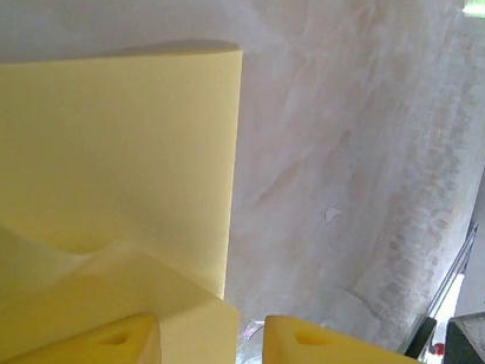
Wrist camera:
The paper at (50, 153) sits 2.0 in from the gripper's fingertips.
